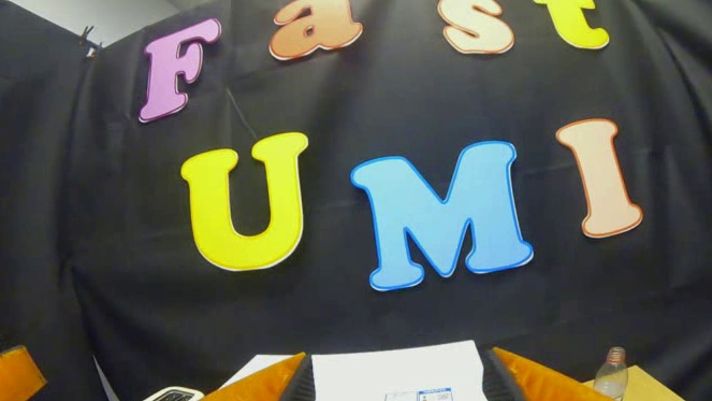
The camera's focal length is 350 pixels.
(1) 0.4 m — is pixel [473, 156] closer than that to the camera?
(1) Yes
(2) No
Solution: (2) No
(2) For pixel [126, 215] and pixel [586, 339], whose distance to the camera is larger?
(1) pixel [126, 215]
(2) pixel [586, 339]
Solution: (1) pixel [126, 215]
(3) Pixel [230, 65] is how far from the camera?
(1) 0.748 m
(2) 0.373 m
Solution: (1) 0.748 m
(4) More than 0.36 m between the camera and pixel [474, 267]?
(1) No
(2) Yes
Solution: (2) Yes
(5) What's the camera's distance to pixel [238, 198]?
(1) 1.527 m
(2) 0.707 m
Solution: (2) 0.707 m
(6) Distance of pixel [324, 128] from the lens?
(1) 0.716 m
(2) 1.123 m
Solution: (1) 0.716 m
